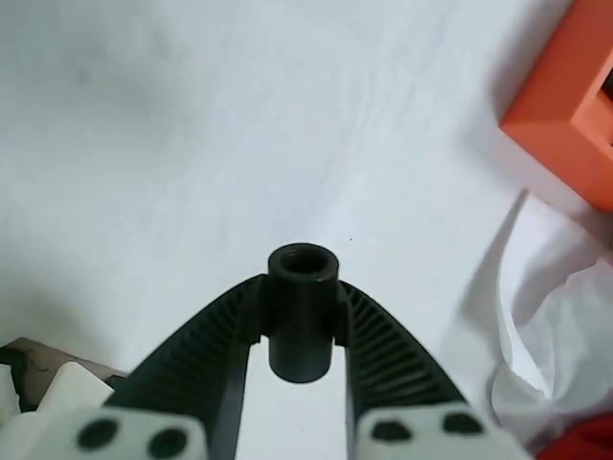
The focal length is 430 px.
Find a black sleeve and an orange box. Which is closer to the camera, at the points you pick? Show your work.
Black sleeve: pixel (304, 327), depth ~ 12.5 cm
Orange box: pixel (565, 115), depth ~ 21.2 cm
Comparison: 12.5 < 21.2
Answer: black sleeve
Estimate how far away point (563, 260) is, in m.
0.282
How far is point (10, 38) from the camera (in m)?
0.178
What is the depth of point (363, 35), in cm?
22.1
